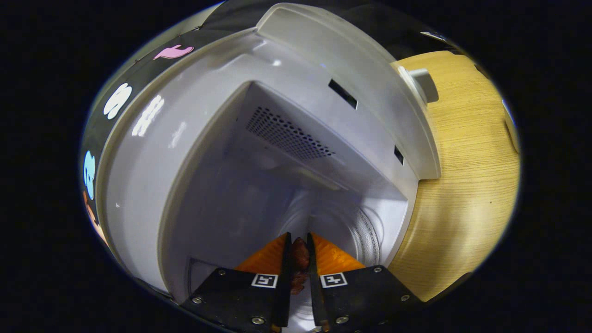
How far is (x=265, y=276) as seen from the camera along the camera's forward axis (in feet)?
0.193

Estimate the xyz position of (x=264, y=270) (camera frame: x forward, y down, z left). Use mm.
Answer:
(70, 71, 20)

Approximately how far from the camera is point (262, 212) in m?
0.223

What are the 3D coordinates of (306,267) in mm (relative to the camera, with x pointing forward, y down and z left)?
(82, 77, -7)

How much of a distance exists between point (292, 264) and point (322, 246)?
3.3 cm

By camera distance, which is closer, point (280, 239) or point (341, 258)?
point (341, 258)

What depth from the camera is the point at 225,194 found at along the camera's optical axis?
0.196 m

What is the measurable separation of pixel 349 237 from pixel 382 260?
0.210ft

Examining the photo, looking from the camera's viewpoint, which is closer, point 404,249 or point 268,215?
point 404,249

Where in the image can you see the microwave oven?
(259, 152)

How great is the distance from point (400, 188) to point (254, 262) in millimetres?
150

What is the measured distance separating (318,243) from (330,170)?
0.252 feet

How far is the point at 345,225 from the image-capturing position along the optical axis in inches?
7.44

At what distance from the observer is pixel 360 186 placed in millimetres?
151

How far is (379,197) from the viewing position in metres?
0.165

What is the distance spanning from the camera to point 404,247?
0.138m

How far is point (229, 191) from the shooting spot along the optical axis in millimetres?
199

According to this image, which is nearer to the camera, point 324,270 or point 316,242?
point 324,270
